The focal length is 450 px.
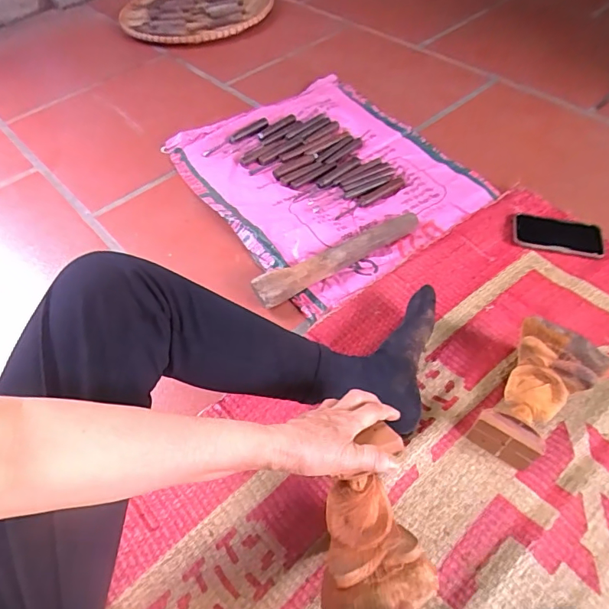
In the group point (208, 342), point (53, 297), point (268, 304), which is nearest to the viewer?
point (53, 297)

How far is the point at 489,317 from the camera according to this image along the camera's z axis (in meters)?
0.688

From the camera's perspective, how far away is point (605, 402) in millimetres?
606

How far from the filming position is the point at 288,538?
542mm

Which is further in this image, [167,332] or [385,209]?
[385,209]

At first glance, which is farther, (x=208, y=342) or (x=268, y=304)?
(x=268, y=304)

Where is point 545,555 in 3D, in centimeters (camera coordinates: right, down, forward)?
(27.4, 28.6, 51.1)

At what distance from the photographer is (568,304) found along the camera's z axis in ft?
2.295

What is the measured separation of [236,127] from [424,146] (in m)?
0.427

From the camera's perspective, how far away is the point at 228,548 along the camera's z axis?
53.8 cm

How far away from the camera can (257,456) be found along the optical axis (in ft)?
1.249

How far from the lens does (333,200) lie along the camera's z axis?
0.883 m

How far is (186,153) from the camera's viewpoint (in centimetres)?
101.1

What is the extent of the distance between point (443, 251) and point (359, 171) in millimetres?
267

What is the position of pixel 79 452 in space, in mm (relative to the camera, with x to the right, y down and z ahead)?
(-160, 105, 318)

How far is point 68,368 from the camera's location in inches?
16.61

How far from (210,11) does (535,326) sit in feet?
4.287

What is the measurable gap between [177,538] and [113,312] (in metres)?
0.306

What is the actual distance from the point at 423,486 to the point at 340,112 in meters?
0.822

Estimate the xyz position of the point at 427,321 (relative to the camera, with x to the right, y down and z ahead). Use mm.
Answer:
(171, 24, 623)

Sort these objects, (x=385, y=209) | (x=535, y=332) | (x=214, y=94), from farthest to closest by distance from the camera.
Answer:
(x=214, y=94) > (x=385, y=209) > (x=535, y=332)

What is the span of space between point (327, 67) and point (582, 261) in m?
0.780

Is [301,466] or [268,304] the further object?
[268,304]
